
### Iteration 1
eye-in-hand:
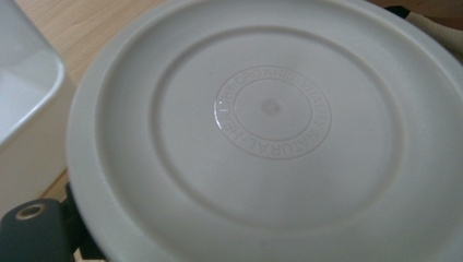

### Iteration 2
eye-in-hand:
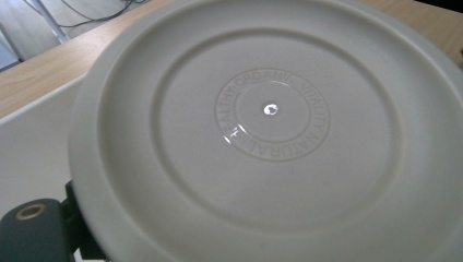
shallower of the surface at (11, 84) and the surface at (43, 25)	surface at (11, 84)
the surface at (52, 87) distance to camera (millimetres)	278
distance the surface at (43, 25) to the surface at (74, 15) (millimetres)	197
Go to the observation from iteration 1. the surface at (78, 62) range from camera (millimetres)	198
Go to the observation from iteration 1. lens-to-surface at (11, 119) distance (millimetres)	167
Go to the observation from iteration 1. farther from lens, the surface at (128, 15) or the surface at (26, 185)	surface at (128, 15)
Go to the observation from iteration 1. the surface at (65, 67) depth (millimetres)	120
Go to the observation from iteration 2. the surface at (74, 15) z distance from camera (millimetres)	1516
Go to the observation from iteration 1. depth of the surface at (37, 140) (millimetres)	112
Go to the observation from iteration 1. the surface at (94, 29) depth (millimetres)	221
